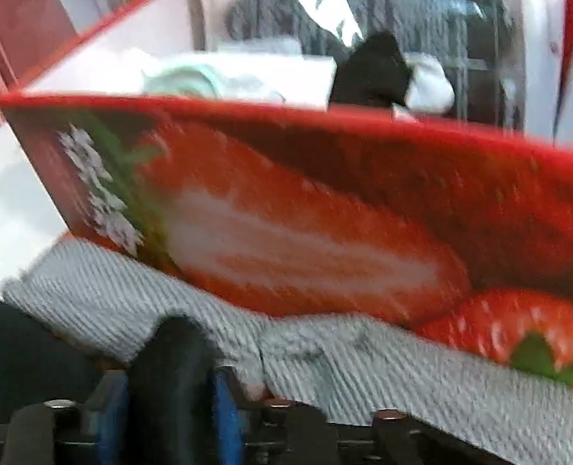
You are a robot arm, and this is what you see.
Q1. Can you tell how far the surface at (342, 344) is from the camera? No need to be exact. Answer in a sentence.
A1. That's 212 mm.

Q2. How far is the surface at (329, 373) from the surface at (262, 318)? No need to be exact. Tell me briefly.
A2. 49 mm

Q3. i need the depth for the surface at (262, 318)
No need to be exact. Tell me briefly.
A3. Around 241 mm.

Q4. Compare the surface at (466, 1) with the surface at (567, 271): which one is closer to the camera? Tell me briefly.
A4. Going with the surface at (567, 271).

Q5. Looking at this photo, what's the depth of the surface at (71, 274)? No need to be exact. Answer in a sentence.
A5. The surface at (71, 274) sits about 270 mm away.

Q6. Depth reading at the surface at (329, 373)? No need to be exact. Answer in a sentence.
A6. It's about 206 mm away.

Q7. What's the depth of the surface at (504, 236) in this frame? No need to be exact. Tell me briefly.
A7. Approximately 159 mm.

